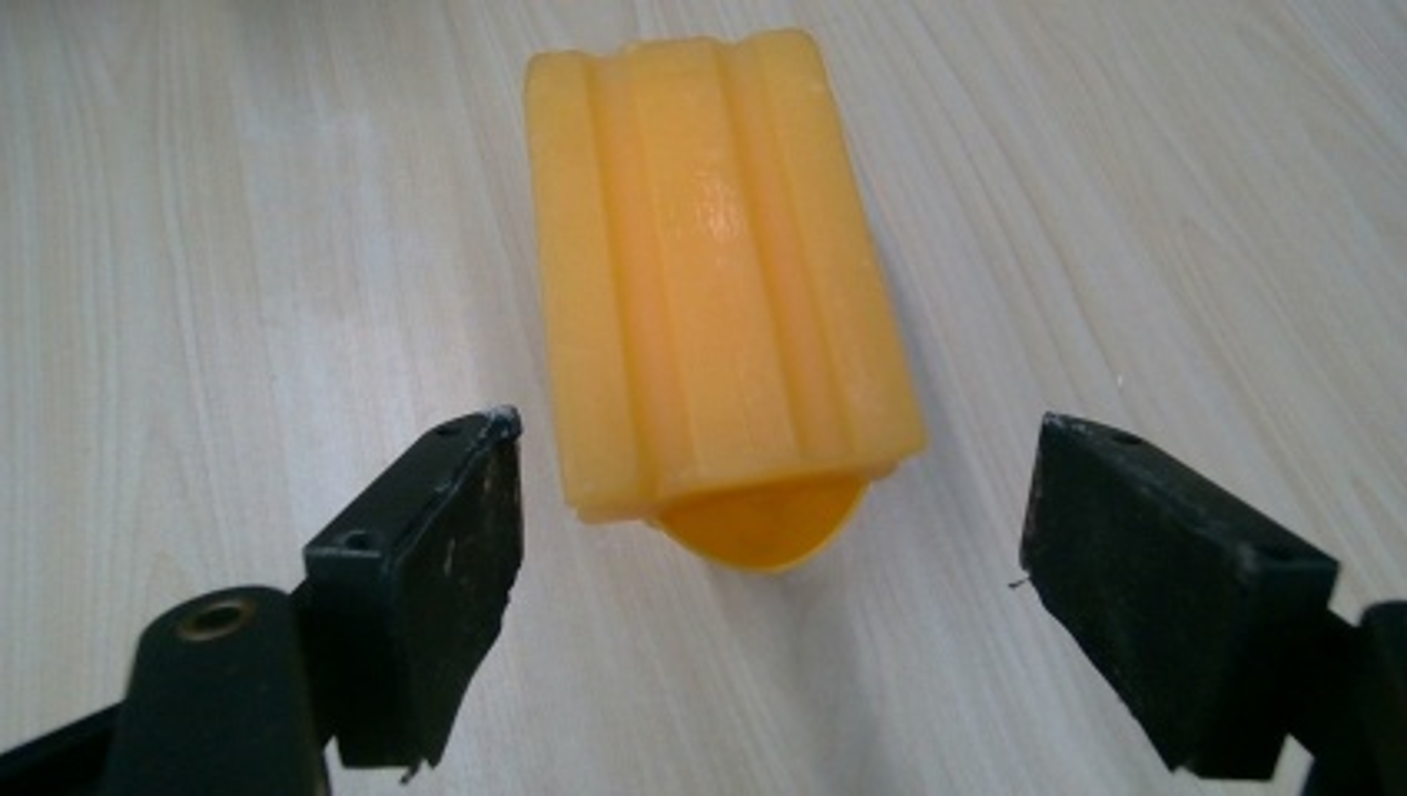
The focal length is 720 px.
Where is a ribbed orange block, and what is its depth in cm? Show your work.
Location: (735, 406)
Edges: (549, 323), (885, 288)
Span in the image = √((885 - 549)² + (323 - 288)²) = 338 px
Actual span ≈ 7.0 cm
Depth = focal length · actual span / span in the image = 720 · 7.0 / 338 = 14.9 cm
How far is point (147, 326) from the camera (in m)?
0.238
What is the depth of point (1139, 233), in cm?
25.6
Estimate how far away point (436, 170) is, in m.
0.261
